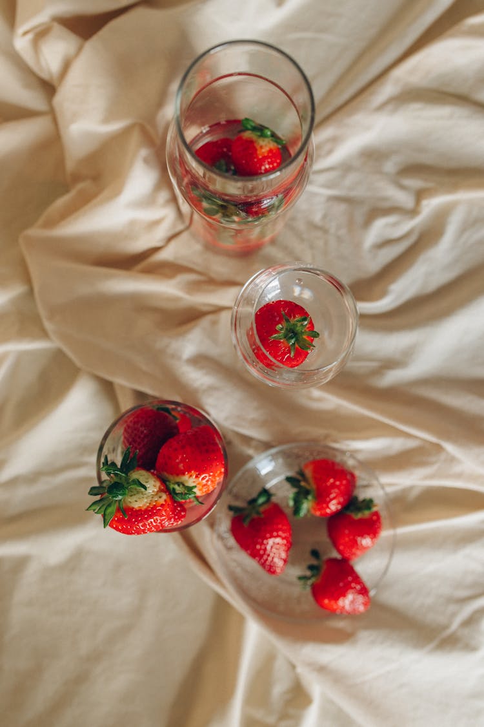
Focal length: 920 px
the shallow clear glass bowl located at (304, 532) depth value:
53.2 centimetres
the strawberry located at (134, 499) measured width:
3.3 centimetres
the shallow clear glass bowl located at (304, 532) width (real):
10.4 centimetres
